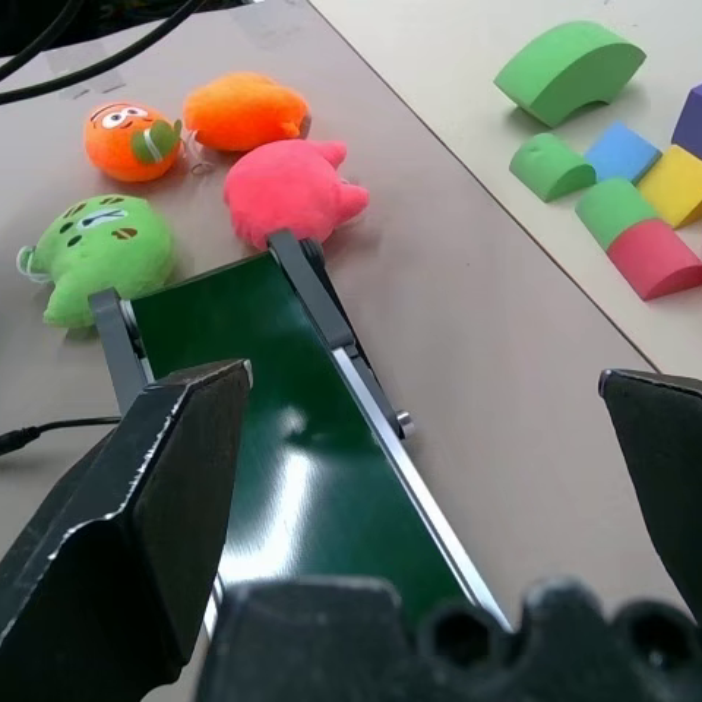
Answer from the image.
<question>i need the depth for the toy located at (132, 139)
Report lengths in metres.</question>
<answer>0.428 m</answer>
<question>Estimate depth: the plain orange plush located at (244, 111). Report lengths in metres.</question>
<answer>0.453 m</answer>
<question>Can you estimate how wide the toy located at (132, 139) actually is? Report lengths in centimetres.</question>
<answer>7.5 cm</answer>
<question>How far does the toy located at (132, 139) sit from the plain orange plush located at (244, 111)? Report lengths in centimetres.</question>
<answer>8.7 cm</answer>
